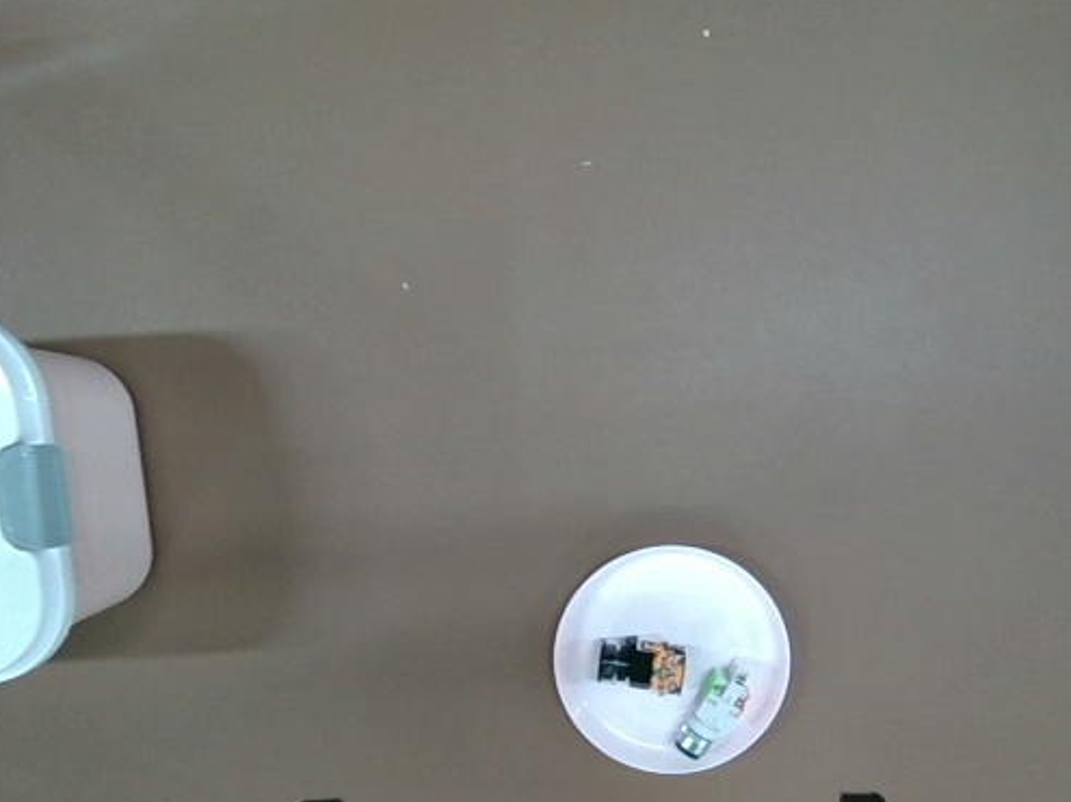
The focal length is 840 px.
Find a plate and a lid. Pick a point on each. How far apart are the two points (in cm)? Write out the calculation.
Plate: pixel (682, 595), depth ≈ 66.1 cm
Lid: pixel (9, 513), depth ≈ 51.2 cm
Gap across the image ≈ 42.7 cm
Depth gap = 66.1 − 51.2 = 14.9 cm
Distance = √(gap across the image² + depth gap²) = √(42.7² + 14.9²) = 45.2 cm
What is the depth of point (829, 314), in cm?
63.8
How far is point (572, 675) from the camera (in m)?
0.666
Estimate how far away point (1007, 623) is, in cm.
66.1
